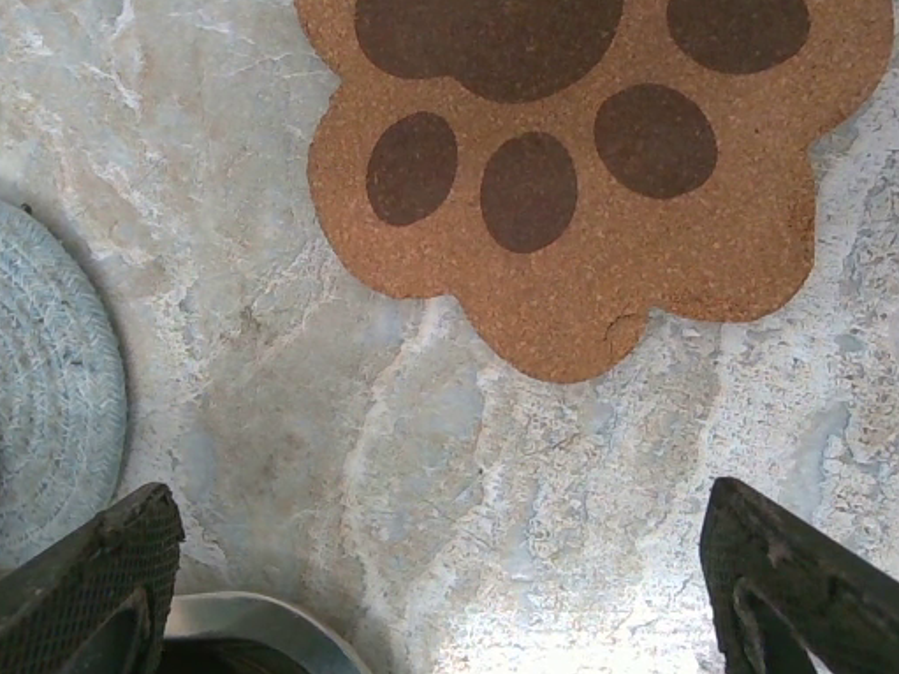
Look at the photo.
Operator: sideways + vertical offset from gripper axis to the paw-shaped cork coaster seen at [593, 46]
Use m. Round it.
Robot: right 0.03 m / up 0.05 m
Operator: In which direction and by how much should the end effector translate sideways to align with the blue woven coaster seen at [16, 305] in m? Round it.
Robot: left 0.12 m
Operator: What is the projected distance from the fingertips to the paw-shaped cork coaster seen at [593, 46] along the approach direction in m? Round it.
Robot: 0.07 m
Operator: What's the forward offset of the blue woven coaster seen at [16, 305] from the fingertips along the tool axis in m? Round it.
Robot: 0.09 m
